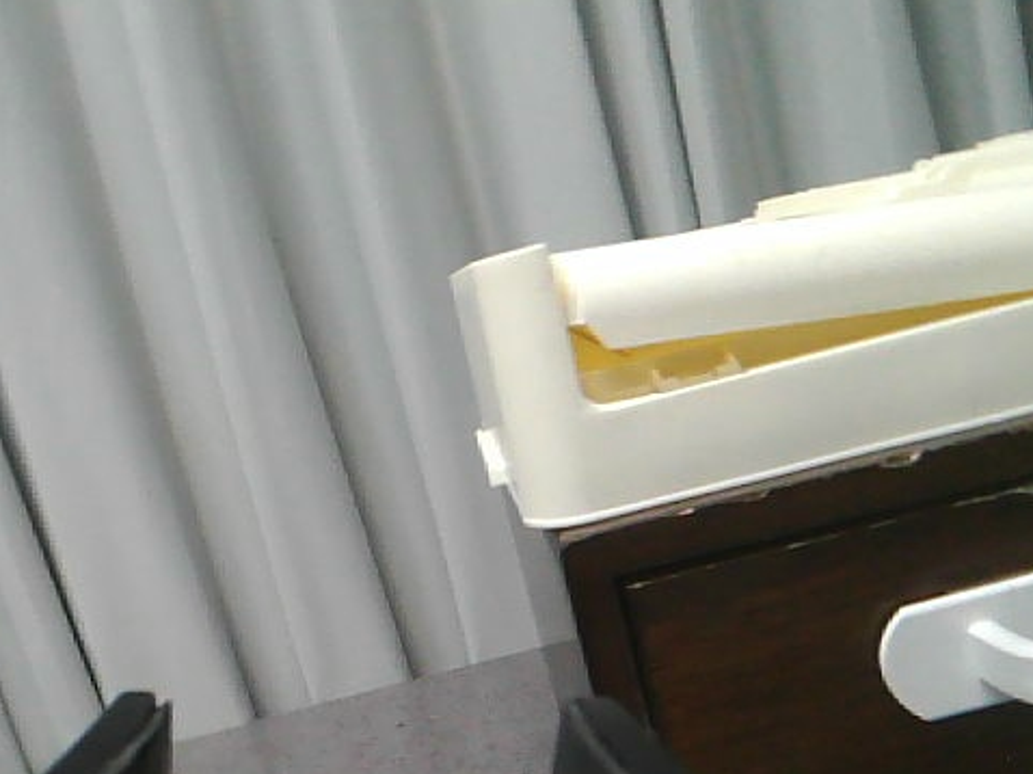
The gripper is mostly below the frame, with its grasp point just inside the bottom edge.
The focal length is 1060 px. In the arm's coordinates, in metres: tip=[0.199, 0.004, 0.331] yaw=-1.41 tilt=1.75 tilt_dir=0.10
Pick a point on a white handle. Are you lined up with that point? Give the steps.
White handle: at (967, 638)
Going straight down, the gripper lands: below the picture
Offset right in the picture ≈ 0.134 m
Offset up in the picture ≈ 0.135 m
Picture right, in the arm's axes = (cos(yaw), sin(yaw)) = (cos(-1.41), sin(-1.41)) = (0.160, -0.987)
Picture up, in the arm's axes = (-sin(yaw), cos(yaw)) = (0.987, 0.160)
Move = offset right × picture right + offset up × picture up = 0.134 × (0.160, -0.987) + 0.135 × (0.987, 0.160) = (0.155, -0.111) m
New position = tip + move = (0.199, 0.004) + (0.155, -0.111) = (0.354, -0.107) m
Distance to move = √(0.155² + (-0.111)²) = 0.191 m
Lined up (within 0.02 m)? 0.191 ≥ 0.02, so no
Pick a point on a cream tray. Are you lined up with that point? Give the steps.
Cream tray: at (707, 379)
Going straight down, the gripper lands: below the picture
Offset right in the picture ≈ 0.097 m
Offset up in the picture ≈ 0.163 m
Picture right, in the arm's axes = (cos(yaw), sin(yaw)) = (cos(-1.41), sin(-1.41)) = (0.160, -0.987)
Picture up, in the arm's axes = (-sin(yaw), cos(yaw)) = (0.987, 0.160)
Move = offset right × picture right + offset up × picture up = 0.097 × (0.160, -0.987) + 0.163 × (0.987, 0.160) = (0.176, -0.070) m
New position = tip + move = (0.199, 0.004) + (0.176, -0.070) = (0.375, -0.066) m
Distance to move = √(0.176² + (-0.070)²) = 0.189 m
Lined up (within 0.02 m)? 0.189 ≥ 0.02, so no
